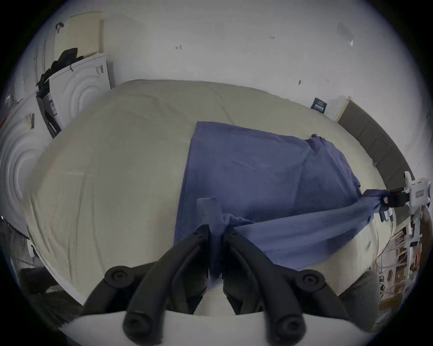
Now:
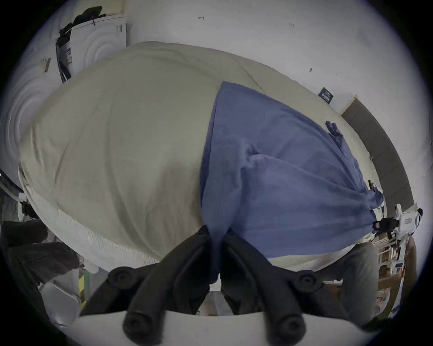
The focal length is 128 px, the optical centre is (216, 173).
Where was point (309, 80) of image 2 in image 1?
[300, 94]
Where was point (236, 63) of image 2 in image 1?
[218, 101]
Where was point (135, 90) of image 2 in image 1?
[108, 183]
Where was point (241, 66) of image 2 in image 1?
[224, 103]
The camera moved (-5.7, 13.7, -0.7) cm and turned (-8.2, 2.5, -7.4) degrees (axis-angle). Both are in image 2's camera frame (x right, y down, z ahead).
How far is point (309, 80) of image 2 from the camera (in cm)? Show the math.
Match in image 1: (300, 94)
Lens distortion: too large to triangulate
Depth: about 74.2 cm
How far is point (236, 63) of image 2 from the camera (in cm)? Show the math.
Match in image 1: (218, 101)
Lens distortion: too large to triangulate
Depth: about 43.0 cm
